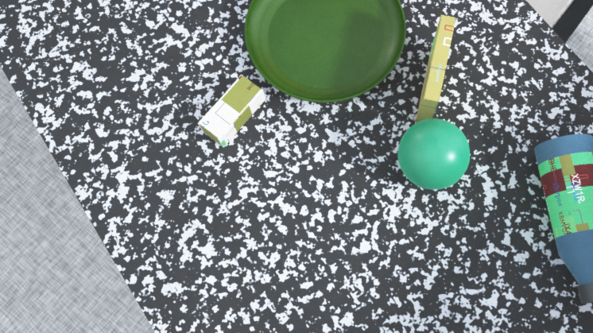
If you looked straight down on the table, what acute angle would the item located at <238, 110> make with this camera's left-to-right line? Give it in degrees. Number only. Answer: 51
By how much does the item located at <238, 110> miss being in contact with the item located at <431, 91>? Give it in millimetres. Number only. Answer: 131
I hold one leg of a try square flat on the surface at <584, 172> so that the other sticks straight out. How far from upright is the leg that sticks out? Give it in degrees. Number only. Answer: 4
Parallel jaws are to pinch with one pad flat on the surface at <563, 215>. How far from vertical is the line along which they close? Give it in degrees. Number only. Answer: 54
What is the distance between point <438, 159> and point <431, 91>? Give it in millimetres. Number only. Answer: 53
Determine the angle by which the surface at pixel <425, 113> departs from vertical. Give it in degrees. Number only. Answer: 0
